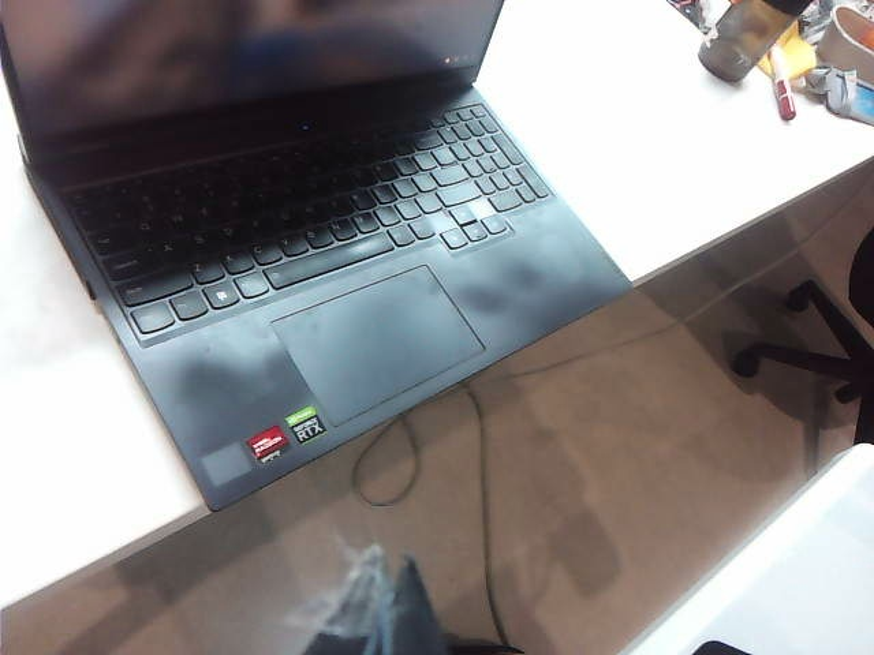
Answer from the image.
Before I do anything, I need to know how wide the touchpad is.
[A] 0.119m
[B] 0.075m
B

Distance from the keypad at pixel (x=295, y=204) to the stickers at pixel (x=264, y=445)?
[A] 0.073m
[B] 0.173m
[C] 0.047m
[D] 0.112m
B

